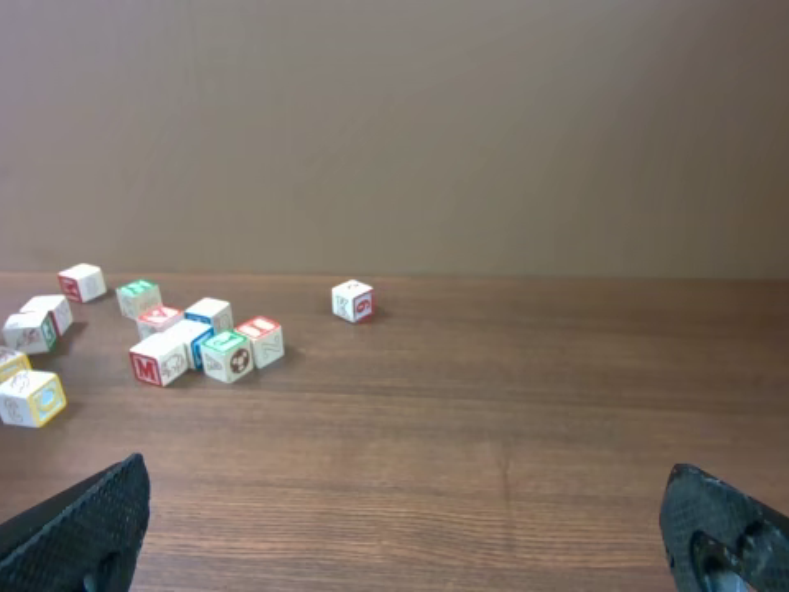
(1) Is a leftward sweep from the image centre the one that risks meeting the red drawing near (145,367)?
Solution: yes
(2) If the arm jogs its gripper a bit to the left in the camera image, does that move it toward or away from the pale wooden cube near (28,397)?
Solution: toward
(3) If the gripper visits the pale wooden cube near (28,397) and then comes home, is the outward part of the trip rightward as seen from the wrist camera?
Solution: no
(4) Suppose another picture is butted against this photo's left edge. Is the red drawing nearer that shared border than the opposite edge?
Solution: yes
